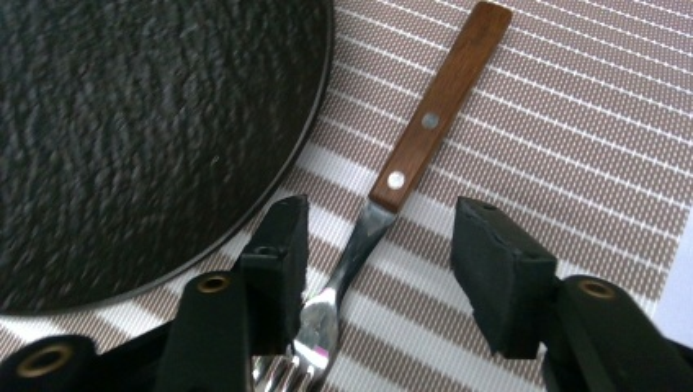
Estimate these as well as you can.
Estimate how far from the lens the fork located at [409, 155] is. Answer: 13.5 cm
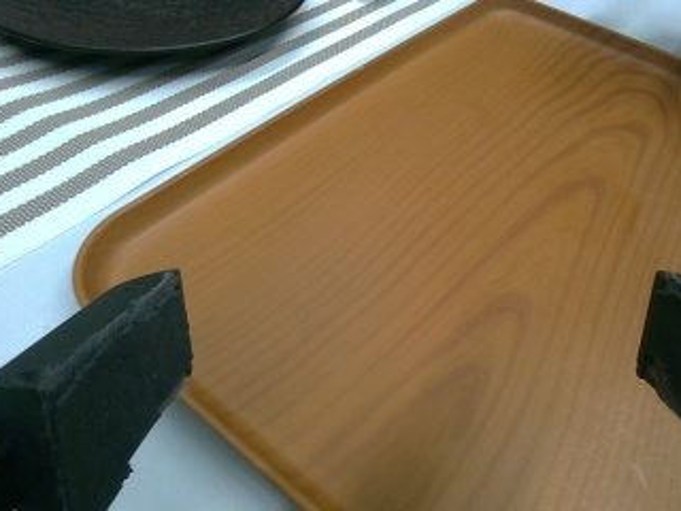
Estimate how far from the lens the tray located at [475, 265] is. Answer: 19.1 cm
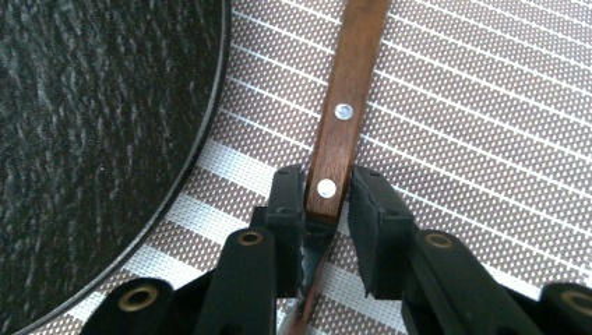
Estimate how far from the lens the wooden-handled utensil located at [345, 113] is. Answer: 9.2 cm
